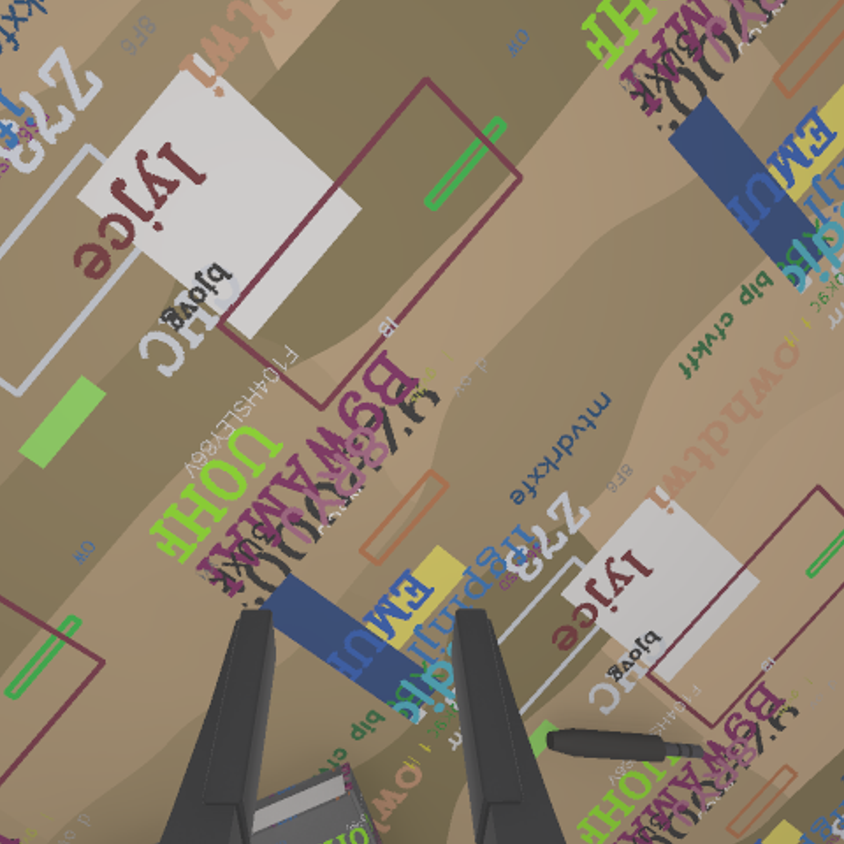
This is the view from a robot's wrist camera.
With respect to the gripper tips, the lateral displacement of the plug is 7 centimeters right.
From the end effector fingertips to point <596, 568> it is 7 centimeters.
When point <813, 727> and point <653, 403> are compared by distance to the fingertips, the closer is point <653, 403>.
